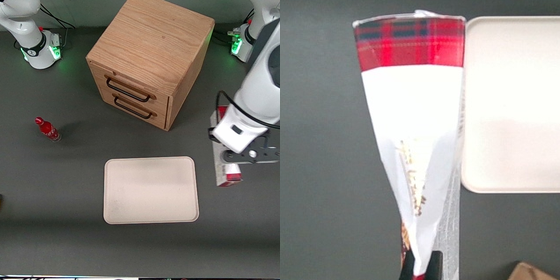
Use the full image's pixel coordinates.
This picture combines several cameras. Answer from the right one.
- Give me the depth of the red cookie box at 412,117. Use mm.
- 139 millimetres, roughly.
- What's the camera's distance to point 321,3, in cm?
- Estimated at 53.0 centimetres.
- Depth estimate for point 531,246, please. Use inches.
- Point 531,246 sits about 21.4 inches away.
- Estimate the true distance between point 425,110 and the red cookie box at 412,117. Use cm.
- I get 0.6 centimetres.
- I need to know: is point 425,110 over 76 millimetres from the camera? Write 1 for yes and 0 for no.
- 1
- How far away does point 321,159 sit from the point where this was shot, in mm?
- It's roughly 561 millimetres from the lens.
